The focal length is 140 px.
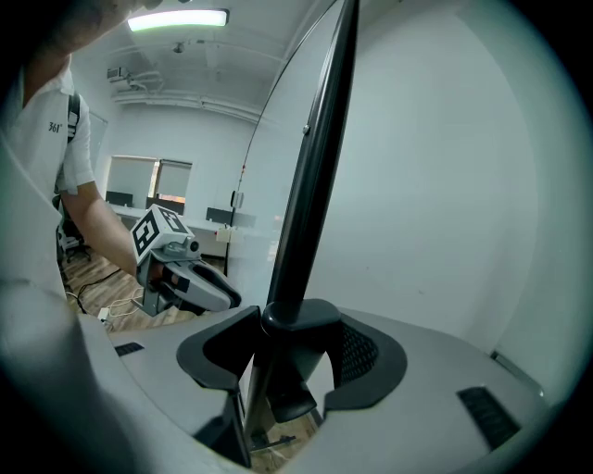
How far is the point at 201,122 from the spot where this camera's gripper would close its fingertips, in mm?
3225

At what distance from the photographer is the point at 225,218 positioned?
2.31 metres

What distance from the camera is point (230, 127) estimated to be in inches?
81.41

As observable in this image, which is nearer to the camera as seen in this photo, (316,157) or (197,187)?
(316,157)

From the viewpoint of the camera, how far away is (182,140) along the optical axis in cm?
179.6

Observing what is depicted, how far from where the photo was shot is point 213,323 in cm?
6.3

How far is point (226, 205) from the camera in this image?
2369 mm

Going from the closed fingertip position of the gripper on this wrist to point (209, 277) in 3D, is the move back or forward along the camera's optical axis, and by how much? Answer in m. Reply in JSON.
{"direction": "forward", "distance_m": 0.095}

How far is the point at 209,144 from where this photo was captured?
2.02 m

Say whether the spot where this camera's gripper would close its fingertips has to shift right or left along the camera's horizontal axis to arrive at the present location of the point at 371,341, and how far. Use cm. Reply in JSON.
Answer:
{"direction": "right", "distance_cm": 4.7}

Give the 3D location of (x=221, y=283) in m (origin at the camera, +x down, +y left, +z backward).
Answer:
(0.074, 0.114, -0.196)

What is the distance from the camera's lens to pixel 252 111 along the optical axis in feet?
6.18

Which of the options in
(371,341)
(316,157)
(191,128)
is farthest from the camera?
(191,128)

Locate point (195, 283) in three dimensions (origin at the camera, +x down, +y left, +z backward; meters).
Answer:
(0.057, 0.121, -0.142)

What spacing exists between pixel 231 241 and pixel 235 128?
7.864 feet

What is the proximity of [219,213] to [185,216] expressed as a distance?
0.63 meters

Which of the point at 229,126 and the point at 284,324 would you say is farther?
the point at 229,126

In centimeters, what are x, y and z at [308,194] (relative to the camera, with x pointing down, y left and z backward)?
(-2.5, -0.7, -8.1)

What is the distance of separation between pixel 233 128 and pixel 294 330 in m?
3.11

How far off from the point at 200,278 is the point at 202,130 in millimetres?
3052

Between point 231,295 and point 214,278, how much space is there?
0.146ft

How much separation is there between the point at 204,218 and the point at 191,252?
2548 mm

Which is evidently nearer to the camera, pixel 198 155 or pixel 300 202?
pixel 300 202

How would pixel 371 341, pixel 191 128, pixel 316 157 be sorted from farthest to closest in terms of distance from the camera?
pixel 191 128 > pixel 316 157 > pixel 371 341

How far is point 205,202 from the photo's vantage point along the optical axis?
2205mm

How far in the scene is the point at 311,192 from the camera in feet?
0.27

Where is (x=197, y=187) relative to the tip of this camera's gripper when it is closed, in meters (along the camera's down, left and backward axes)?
(-0.913, 1.715, -1.997)
